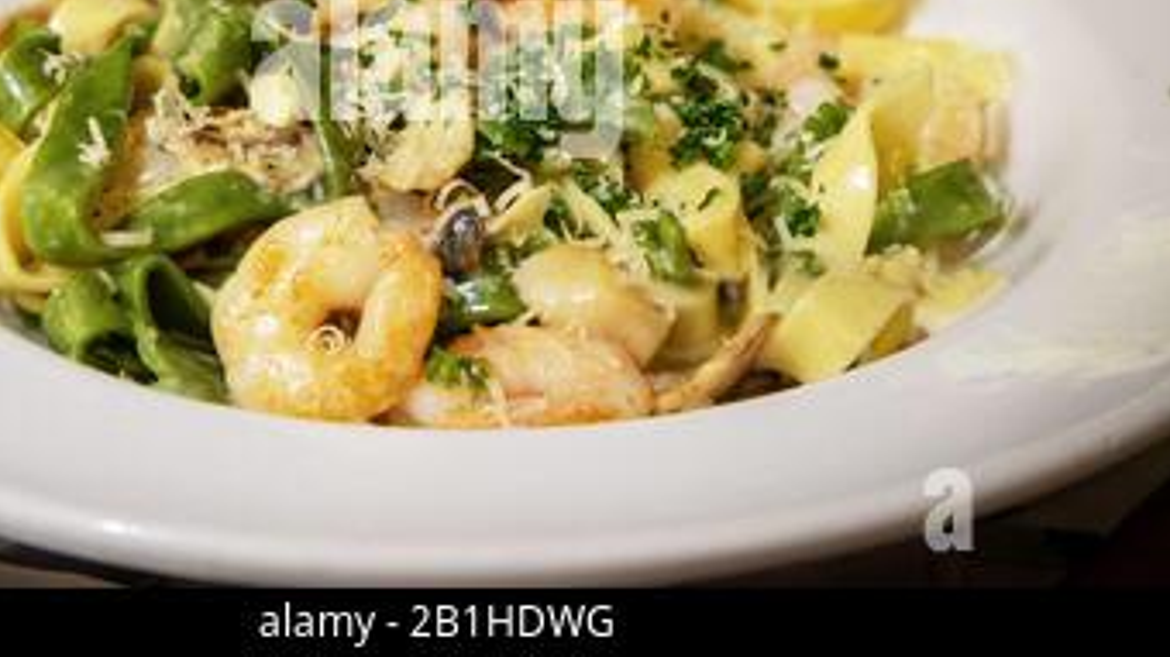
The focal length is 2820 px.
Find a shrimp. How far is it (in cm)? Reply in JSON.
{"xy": [535, 383], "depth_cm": 46.4}
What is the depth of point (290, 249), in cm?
47.8
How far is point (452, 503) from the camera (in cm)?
41.9
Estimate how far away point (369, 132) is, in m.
0.502
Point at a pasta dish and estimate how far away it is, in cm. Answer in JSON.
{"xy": [435, 139], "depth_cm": 49.7}
